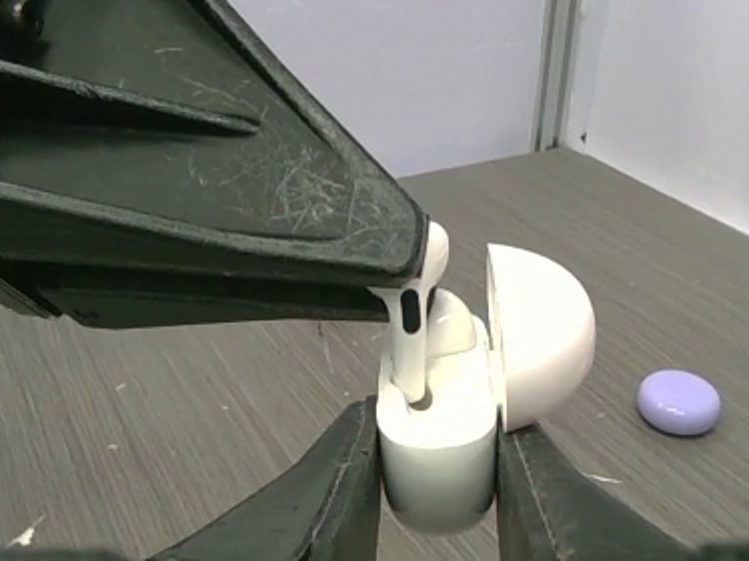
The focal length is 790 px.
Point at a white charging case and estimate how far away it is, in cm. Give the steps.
Position in the image: (493, 381)
Opposite edges: (386, 495), (557, 265)
Span in the image = √((557 - 386)² + (495 - 265)²) = 287 px
True span ≈ 4.9 cm
Depth = focal length · true span / span in the image = 790 · 4.9 / 287 = 13.5 cm
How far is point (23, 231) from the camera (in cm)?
12.1
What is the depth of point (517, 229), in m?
0.695
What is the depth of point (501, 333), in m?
0.127
